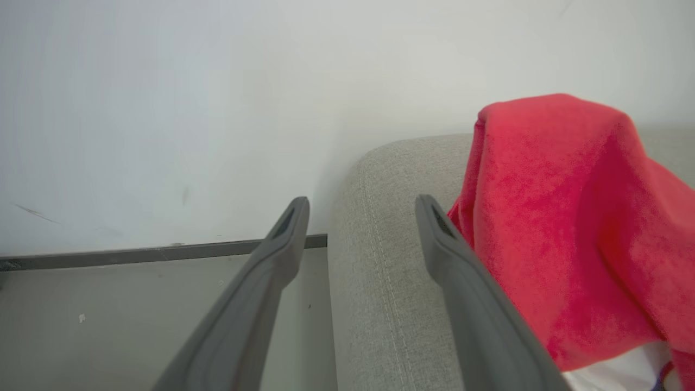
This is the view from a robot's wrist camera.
Quick one: depth of the surface at <453, 185>? -> Approx. 10.3 inches
Find the depth of the surface at <281, 339>. -> Approx. 19.0 inches
From where the camera stands, is the surface at <393, 301> or the surface at <153, 90> closer? -> The surface at <393, 301>
Calculate the distance from the surface at <153, 90> to the surface at <384, 116>. -> Approx. 11.6 inches
does the surface at <593, 90> exceed 27 inches in distance from the camera -> No
Estimate the distance from the camera to the surface at <587, 83>. -> Approx. 13.8 inches
